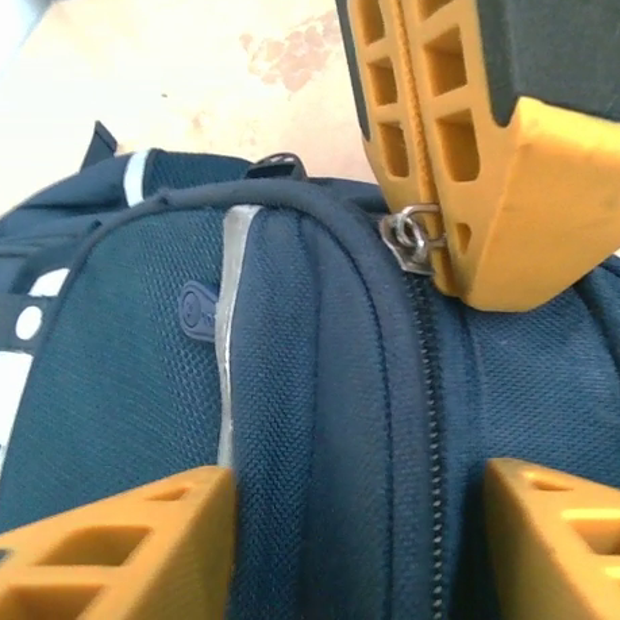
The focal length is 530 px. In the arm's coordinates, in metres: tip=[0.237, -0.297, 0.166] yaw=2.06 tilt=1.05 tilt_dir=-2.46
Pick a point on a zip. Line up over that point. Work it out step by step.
Zip: at (435, 419)
Spot straight below the gripper: (354, 484)
Gap right in the picture ~ 0.016 m
Gap up in the picture ~ 0.007 m
Picture right, in the arm's axes = (cos(yaw), sin(yaw)) = (cos(2.06), sin(2.06)) = (-0.470, 0.883)
Picture up, in the arm's axes = (-sin(yaw), cos(yaw)) = (-0.883, -0.470)
Move = gap right * picture right + gap up * picture up = 0.016 * (-0.470, 0.883) + 0.007 * (-0.883, -0.470) = (-0.014, 0.011) m
New position = tip + move = (0.237, -0.297) + (-0.014, 0.011) = (0.223, -0.286) m
Distance to move = sqrt((-0.014)**2 + 0.011**2) = 0.018 m
Already lined up (within 0.02 m)? 0.018 < 0.02, so yes
